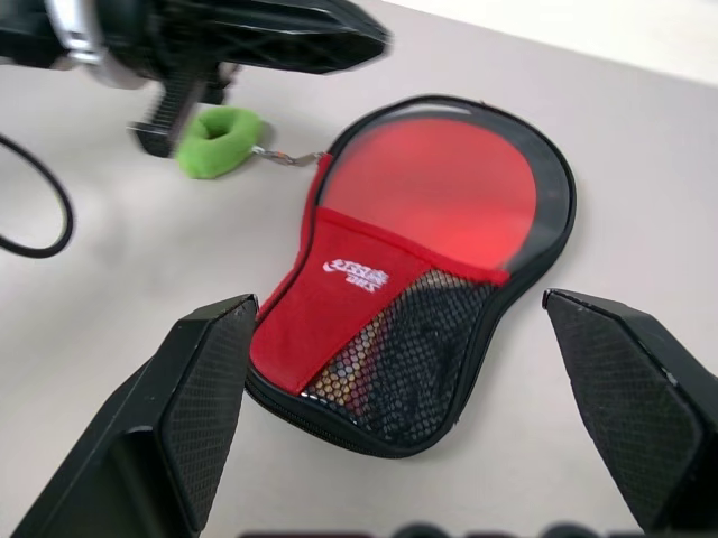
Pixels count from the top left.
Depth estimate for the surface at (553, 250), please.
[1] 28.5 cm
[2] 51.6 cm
[1]
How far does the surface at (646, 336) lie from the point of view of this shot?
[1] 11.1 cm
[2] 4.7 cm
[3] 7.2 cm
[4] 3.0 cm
[3]
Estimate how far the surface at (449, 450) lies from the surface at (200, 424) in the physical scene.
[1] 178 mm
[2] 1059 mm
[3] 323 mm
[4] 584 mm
[1]
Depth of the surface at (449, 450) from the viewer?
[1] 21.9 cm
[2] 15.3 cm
[1]
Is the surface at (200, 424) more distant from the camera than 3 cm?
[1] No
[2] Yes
[2]
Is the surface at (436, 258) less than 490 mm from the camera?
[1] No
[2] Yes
[2]
